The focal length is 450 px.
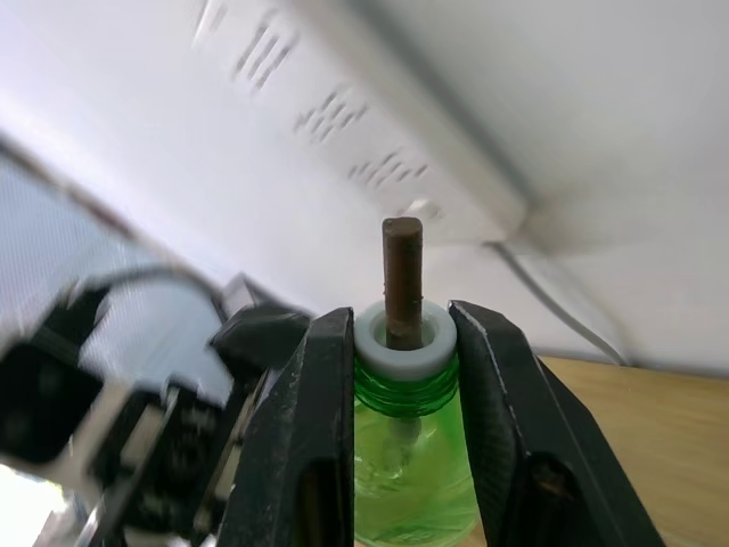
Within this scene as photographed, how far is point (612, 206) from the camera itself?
0.203 metres

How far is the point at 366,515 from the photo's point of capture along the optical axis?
4.32 inches

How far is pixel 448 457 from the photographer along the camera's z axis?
9.8cm

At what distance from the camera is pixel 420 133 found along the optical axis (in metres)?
0.189

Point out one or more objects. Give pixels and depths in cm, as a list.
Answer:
- dark wick [400,268]: 8.2 cm

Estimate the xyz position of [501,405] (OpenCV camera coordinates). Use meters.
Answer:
(0.021, 0.020, 0.067)

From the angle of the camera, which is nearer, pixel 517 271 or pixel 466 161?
pixel 466 161

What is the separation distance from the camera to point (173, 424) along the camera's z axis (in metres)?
0.173

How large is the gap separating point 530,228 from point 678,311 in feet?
0.303

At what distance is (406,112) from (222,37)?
90 millimetres

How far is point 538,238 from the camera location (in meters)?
0.254

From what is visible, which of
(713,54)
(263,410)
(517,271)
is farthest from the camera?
(517,271)

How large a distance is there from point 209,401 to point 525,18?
0.615 ft

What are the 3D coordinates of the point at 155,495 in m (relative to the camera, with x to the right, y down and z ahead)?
(-0.077, 0.081, 0.161)

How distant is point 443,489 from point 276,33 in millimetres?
171

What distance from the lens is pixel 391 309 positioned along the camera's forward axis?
88 mm

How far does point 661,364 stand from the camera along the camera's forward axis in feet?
1.001

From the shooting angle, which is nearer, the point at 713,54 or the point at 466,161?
the point at 713,54
